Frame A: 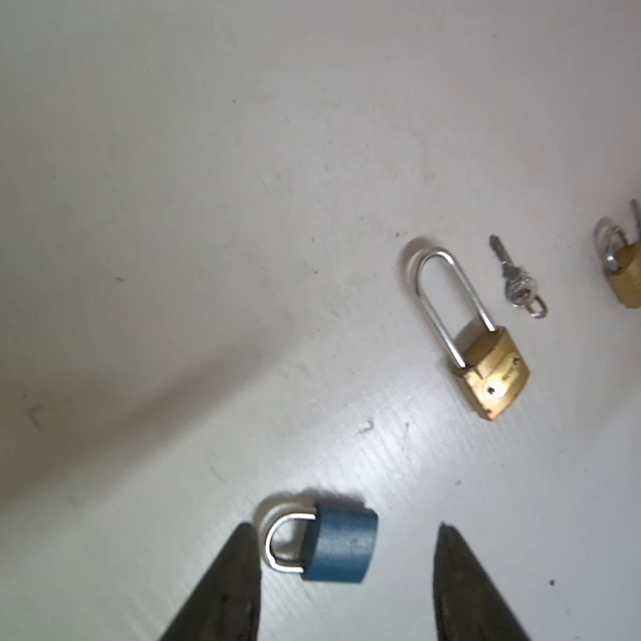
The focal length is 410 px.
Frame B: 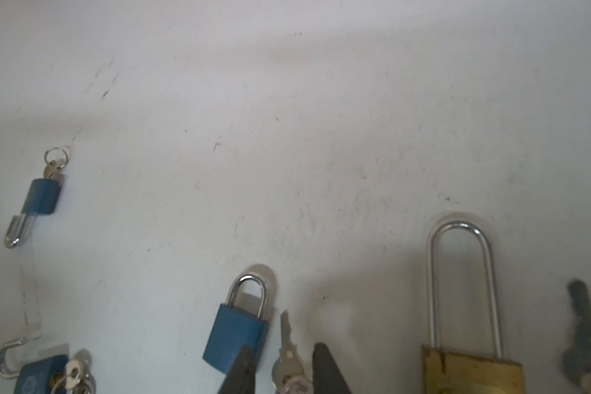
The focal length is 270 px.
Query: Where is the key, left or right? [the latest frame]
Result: right
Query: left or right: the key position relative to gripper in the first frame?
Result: right
